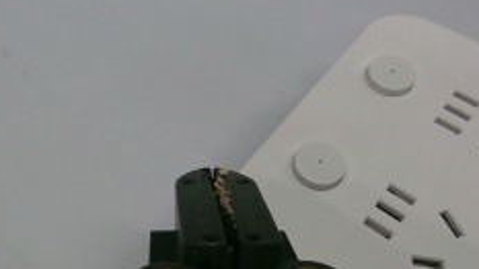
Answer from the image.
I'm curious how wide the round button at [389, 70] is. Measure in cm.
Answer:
1.5
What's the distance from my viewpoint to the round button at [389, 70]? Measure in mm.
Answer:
142
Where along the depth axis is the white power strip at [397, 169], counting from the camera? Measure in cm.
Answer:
12.7
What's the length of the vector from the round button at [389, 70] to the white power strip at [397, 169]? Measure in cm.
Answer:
3.5
